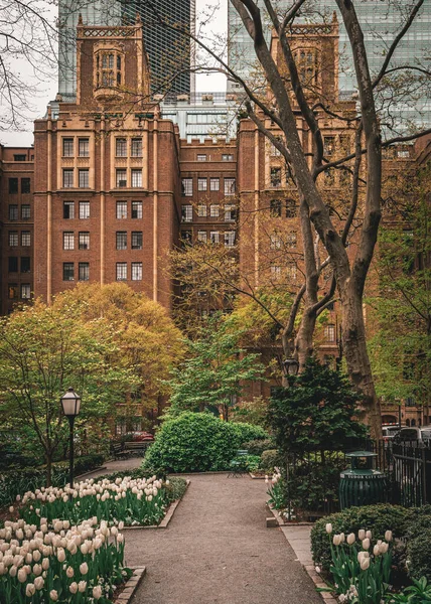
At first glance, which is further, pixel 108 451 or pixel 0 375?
pixel 108 451

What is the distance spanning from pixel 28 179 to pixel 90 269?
18154 mm

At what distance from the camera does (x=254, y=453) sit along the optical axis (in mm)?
26625

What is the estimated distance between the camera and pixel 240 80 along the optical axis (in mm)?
17453

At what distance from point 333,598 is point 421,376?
26.3 m

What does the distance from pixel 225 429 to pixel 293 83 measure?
13913 mm

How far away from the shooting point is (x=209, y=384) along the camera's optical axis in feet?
131

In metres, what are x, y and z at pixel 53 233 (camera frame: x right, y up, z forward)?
(-15.77, 6.73, 67.50)

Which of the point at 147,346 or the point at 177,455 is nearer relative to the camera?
the point at 177,455

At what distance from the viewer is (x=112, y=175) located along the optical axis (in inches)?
2660

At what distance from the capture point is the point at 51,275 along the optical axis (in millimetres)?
66438

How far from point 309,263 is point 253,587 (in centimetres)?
1138

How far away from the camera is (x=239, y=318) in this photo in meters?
44.9

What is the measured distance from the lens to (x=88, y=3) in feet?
39.1

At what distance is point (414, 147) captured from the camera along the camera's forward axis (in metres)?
60.9

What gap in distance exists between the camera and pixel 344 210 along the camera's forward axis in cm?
2484

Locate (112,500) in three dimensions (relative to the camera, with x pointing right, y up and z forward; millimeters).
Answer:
(-1944, -3746, 13031)

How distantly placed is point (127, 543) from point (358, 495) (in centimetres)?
435

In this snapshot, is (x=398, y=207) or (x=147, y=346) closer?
(x=398, y=207)

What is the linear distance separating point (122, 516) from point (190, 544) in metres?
1.74

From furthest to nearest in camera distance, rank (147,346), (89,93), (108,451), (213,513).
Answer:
(89,93) → (147,346) → (108,451) → (213,513)

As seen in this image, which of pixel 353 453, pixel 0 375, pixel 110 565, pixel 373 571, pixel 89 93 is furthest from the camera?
pixel 89 93

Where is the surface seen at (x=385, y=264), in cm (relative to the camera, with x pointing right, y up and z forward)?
(775, 173, 3161)
